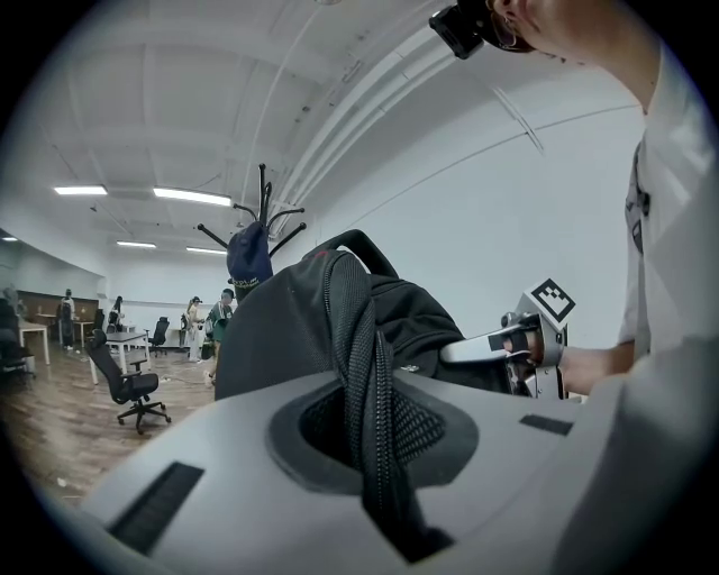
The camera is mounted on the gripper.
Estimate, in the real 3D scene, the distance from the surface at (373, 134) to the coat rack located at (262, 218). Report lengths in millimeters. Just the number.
1860
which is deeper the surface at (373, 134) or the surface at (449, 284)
surface at (373, 134)
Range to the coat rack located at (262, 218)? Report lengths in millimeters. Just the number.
517
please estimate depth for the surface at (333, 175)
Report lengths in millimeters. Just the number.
2121
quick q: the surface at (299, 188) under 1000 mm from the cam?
No.
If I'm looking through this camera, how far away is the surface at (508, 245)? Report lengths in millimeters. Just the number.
729
